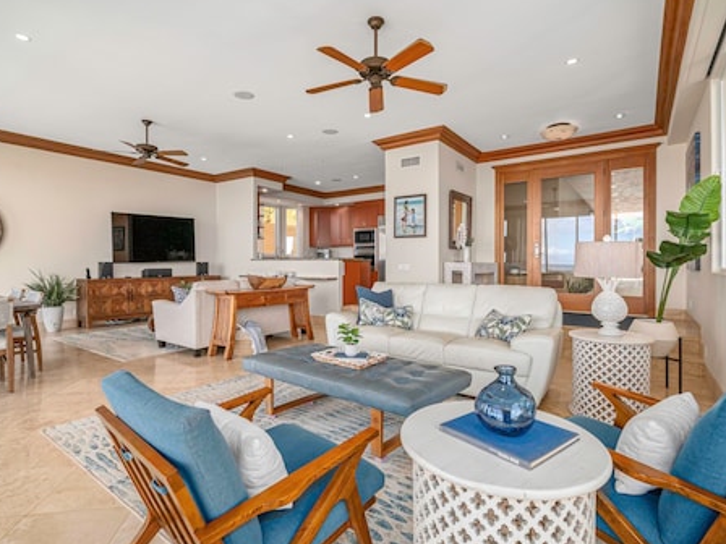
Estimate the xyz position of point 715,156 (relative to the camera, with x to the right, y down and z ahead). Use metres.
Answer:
(2.88, -0.93, 3.52)

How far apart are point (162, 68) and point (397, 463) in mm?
4077

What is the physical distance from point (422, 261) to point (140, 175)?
5.31m

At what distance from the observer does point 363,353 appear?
2.94m

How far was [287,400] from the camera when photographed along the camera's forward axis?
3.22 meters

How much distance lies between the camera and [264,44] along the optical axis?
369cm

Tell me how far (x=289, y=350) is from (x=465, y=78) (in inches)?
126

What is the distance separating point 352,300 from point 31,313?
220 inches

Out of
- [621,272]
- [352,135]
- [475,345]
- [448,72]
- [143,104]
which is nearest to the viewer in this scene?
[621,272]

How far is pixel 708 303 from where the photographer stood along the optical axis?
13.0ft

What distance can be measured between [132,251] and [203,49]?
15.9ft

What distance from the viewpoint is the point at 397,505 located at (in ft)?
6.11

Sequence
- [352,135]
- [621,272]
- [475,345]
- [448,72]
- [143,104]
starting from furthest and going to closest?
[352,135] → [143,104] → [448,72] → [475,345] → [621,272]

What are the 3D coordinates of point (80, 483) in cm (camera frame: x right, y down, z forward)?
(-141, 106, 207)

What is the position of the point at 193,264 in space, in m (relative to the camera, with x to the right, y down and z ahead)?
(-3.38, -0.12, 8.53)

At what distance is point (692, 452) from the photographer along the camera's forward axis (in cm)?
109

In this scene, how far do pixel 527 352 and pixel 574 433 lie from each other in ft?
5.93

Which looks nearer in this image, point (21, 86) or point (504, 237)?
point (21, 86)

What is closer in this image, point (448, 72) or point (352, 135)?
point (448, 72)

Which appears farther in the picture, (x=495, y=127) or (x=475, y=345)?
(x=495, y=127)

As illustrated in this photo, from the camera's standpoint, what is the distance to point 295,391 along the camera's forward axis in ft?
11.4

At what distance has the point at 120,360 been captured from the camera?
4.62m

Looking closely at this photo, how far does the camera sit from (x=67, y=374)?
158 inches
